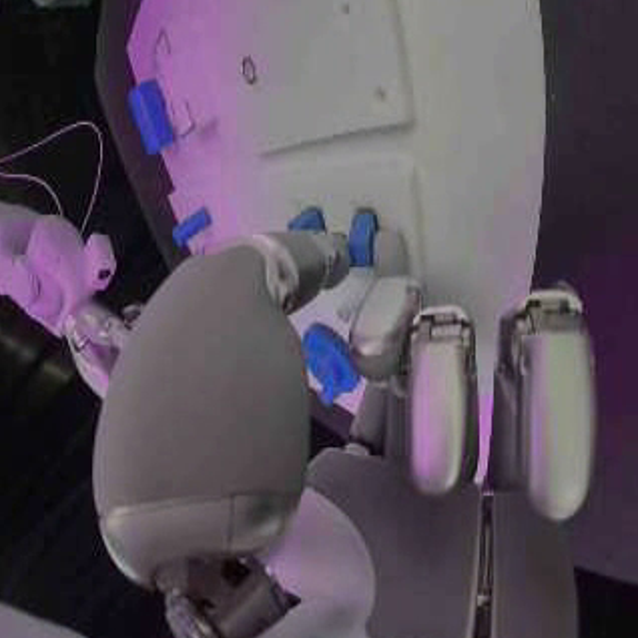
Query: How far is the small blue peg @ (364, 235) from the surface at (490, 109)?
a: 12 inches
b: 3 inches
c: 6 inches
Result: b
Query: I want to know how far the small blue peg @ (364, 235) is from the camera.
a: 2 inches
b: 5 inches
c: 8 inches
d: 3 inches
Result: b
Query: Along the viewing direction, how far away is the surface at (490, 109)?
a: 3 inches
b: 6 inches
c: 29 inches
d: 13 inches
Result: a
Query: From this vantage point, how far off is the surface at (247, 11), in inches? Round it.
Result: 4 inches
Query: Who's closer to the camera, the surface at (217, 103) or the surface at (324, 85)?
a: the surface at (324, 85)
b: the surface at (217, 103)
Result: a
